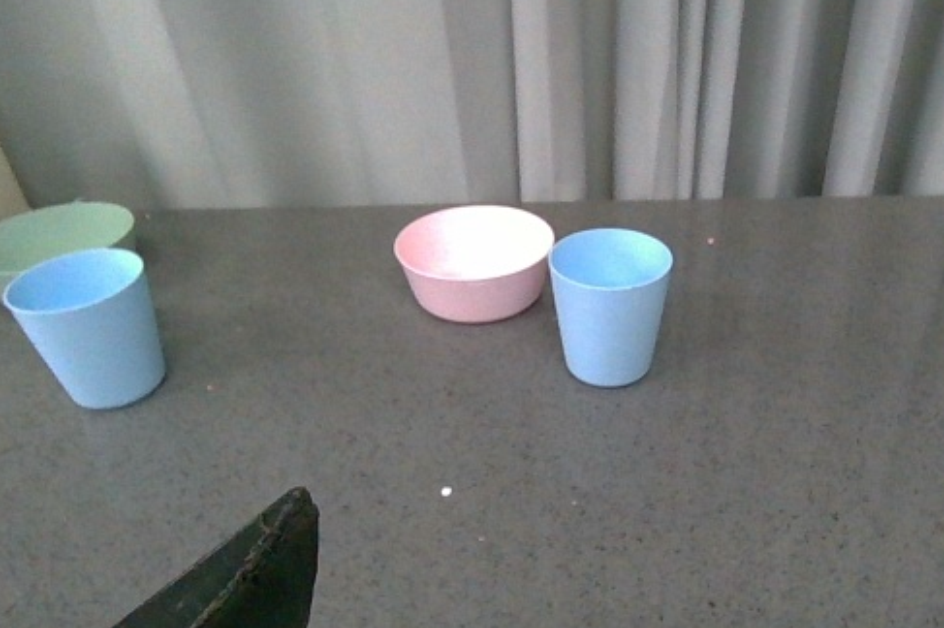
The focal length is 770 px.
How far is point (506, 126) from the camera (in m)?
0.71
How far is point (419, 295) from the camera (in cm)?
56.9
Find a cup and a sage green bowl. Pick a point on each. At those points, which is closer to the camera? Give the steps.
Cup: pixel (623, 293), depth ≈ 44.9 cm
Sage green bowl: pixel (20, 241), depth ≈ 63.5 cm
Comparison: 44.9 < 63.5
Closer to the camera: cup
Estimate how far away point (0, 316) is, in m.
0.58
